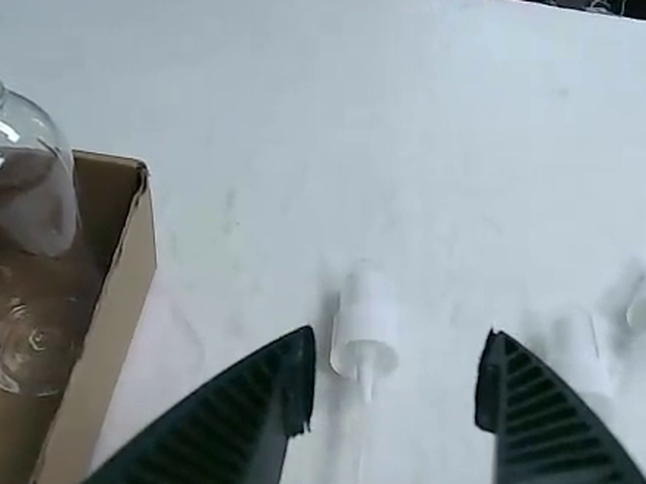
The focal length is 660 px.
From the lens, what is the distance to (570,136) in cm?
36.8

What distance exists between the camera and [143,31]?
0.380m

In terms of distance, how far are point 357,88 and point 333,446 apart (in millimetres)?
212

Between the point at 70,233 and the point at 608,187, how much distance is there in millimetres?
268

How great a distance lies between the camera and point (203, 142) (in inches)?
12.71

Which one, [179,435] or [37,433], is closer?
[179,435]

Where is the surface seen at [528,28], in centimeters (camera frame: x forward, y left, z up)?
(44.3, -14.0, 14.5)

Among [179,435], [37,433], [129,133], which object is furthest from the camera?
[129,133]

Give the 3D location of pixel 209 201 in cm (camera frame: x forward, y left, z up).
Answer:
(29.7, 5.0, 1.8)

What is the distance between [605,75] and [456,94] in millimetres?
113

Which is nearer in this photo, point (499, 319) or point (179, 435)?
point (179, 435)

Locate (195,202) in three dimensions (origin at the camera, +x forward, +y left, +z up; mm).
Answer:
(296, 57, 17)

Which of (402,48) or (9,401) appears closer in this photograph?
(9,401)

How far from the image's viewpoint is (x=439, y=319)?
269mm

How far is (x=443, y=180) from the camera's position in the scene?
32.7 centimetres

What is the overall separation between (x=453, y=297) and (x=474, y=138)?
4.51 inches

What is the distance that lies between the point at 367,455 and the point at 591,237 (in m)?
0.162

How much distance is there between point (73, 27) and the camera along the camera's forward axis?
1.226 feet

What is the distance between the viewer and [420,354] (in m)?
0.257

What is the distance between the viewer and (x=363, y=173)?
32.2 cm

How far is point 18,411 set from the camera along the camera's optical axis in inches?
9.33

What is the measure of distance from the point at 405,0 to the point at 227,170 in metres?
0.214

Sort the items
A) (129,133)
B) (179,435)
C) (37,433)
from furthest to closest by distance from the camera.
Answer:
(129,133) → (37,433) → (179,435)
